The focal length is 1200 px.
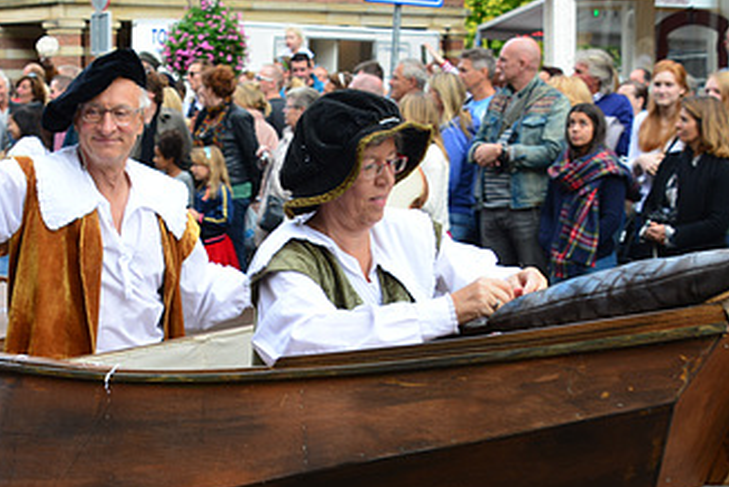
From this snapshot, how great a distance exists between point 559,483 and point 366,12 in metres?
25.6

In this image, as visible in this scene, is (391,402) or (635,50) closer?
(391,402)

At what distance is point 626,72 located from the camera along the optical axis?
48.6 ft

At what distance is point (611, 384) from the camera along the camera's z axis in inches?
80.5

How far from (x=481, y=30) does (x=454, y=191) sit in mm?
10965

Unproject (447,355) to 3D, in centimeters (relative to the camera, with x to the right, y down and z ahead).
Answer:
(14, 20, 211)

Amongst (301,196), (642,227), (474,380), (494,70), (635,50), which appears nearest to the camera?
(474,380)

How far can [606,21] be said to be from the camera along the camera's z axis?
1484cm

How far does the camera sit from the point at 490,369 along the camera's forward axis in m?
2.07

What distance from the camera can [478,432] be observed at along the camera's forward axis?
2.10m

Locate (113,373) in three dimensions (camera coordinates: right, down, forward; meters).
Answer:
(-0.49, 0.25, 2.31)

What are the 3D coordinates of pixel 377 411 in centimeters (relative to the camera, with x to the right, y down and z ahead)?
(2, 30, 213)

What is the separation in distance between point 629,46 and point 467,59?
6.63 metres

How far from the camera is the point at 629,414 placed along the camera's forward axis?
2.05m

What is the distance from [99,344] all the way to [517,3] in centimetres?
3965

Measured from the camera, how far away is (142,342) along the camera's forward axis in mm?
3478

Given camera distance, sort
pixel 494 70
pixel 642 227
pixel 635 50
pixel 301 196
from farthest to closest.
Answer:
1. pixel 635 50
2. pixel 494 70
3. pixel 642 227
4. pixel 301 196

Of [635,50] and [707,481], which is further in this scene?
[635,50]

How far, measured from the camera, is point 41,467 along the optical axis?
8.10 ft

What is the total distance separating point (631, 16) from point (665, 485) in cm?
1316

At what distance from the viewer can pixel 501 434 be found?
6.86ft

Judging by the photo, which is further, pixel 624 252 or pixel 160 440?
pixel 624 252

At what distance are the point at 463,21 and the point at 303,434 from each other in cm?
2804
